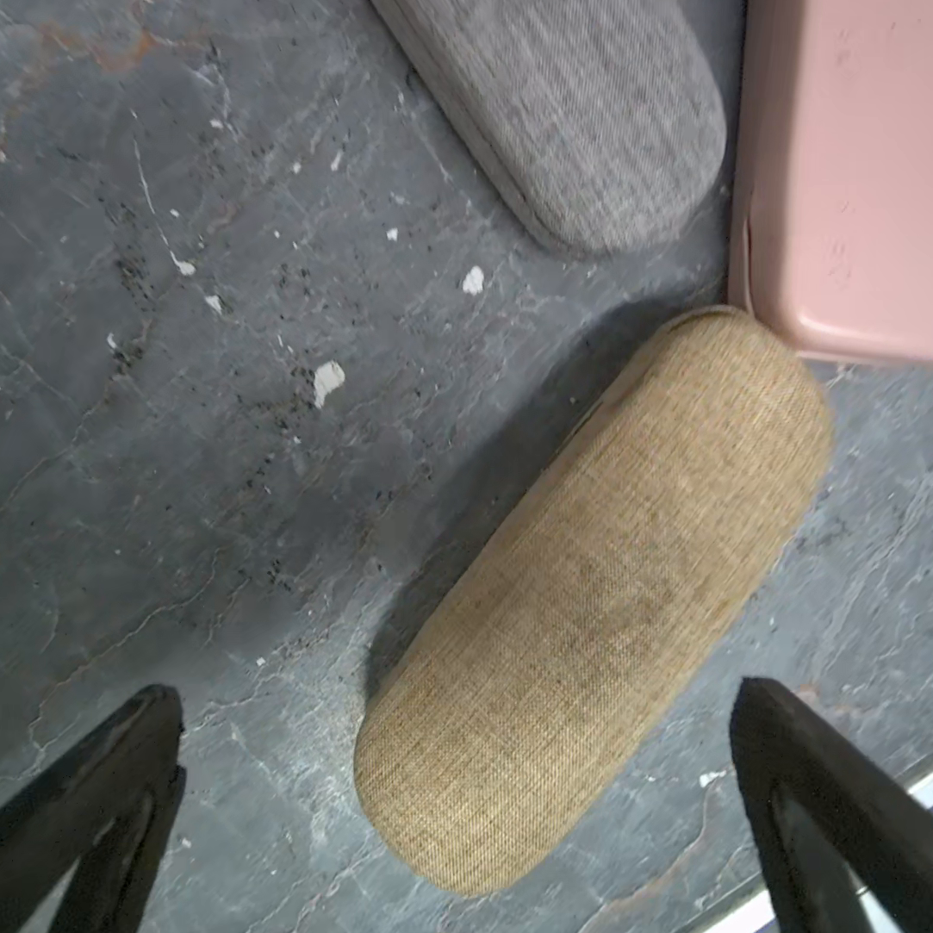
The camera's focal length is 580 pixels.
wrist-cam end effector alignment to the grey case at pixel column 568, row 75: Right by 27 millimeters, up by 90 millimeters.
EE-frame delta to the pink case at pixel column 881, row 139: Right by 113 millimeters, up by 77 millimeters, forward by 105 millimeters.
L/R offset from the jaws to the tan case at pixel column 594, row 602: Right by 33 millimeters.
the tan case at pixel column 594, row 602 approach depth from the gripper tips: 45 millimeters.
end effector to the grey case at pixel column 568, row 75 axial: 99 millimeters.
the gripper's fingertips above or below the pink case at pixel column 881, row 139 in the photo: Below.
